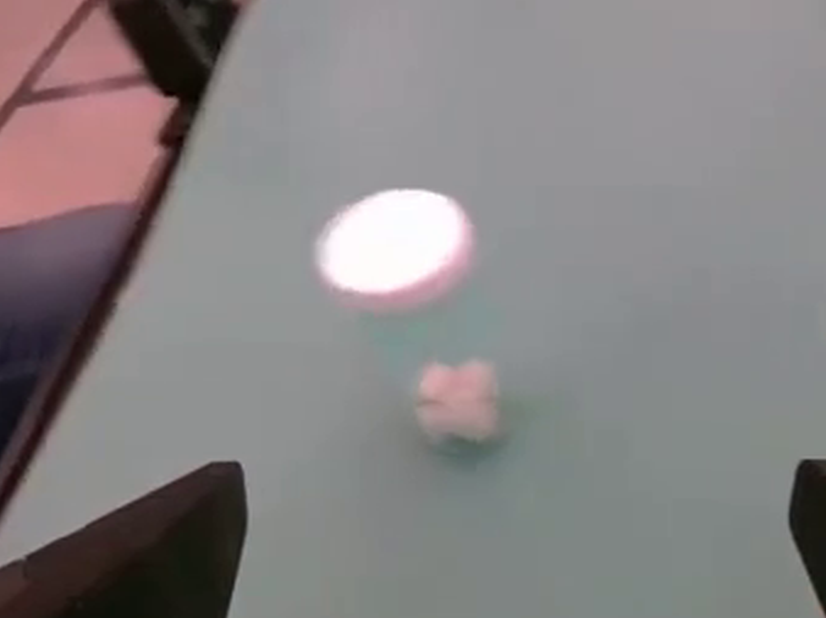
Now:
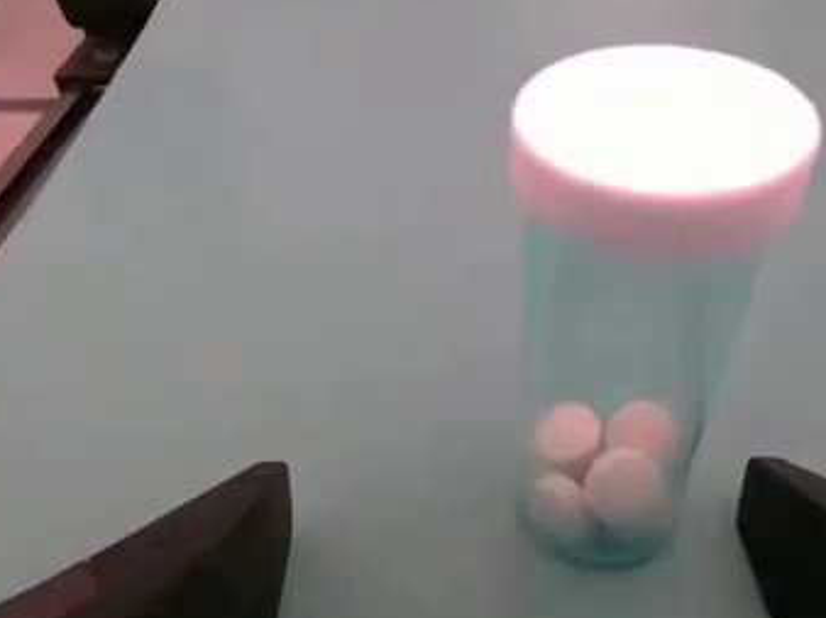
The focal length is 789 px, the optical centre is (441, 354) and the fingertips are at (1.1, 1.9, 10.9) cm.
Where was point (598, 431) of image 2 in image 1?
[453, 376]
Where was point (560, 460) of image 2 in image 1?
[433, 396]
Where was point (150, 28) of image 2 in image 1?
[209, 96]
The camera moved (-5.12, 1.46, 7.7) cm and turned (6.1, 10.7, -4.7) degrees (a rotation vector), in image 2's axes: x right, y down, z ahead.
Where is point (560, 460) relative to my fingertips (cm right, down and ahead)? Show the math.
Same point in image 1: (433, 396)
Lens distortion: small
Corrected for the turn = (433, 396) rotated by (-6.1, -10.7, 4.7) degrees = (276, 476)
Parallax in x = 276 - 560 = -284 px
Pixels from centre = 276 - 441 = -165 px
Depth = (focal length · move right - pixels from centre · move ahead) / parallax = (789 · (-5.12) - (-165) · 7.7) / (-284) = (-4039.68 - (-1270.5)) / (-284) = -2769.18 / (-284) = 9.8 cm
Right of the camera = (x - centre x) · depth / focal length = (560 - 441) · 9.8 / 789 = 1.5 cm
Down from the camera = (y - centre y) · depth / focal length = (460 - 354) · 9.8 / 789 = 1.3 cm
From the fingertips = (right, down, depth) - fingertips = (1.5, 1.3, 9.8) - (1.1, 1.9, 10.9) = (0.4, -0.6, -1.1) cm
Between the fingers? yes
